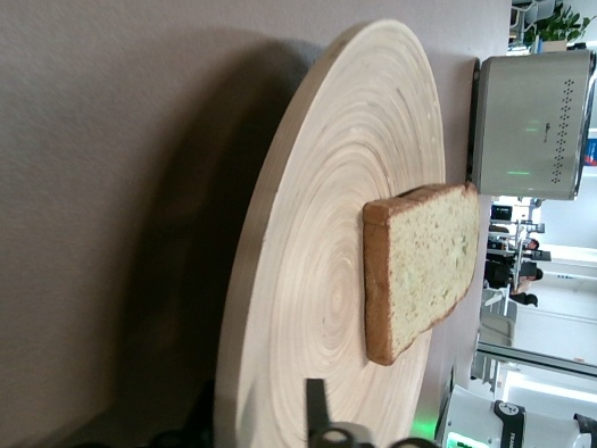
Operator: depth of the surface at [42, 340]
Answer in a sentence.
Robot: Measured from the camera, the surface at [42, 340] is 113 mm away.
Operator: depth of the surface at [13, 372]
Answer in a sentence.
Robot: Measured from the camera, the surface at [13, 372] is 107 mm away.
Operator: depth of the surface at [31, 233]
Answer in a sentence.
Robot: Measured from the camera, the surface at [31, 233] is 109 mm away.
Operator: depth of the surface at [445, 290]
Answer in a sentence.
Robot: Measured from the camera, the surface at [445, 290] is 372 mm away.
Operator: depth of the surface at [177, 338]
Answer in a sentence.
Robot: Measured from the camera, the surface at [177, 338] is 158 mm away.
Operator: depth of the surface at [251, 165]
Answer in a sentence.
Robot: Measured from the camera, the surface at [251, 165] is 190 mm away.
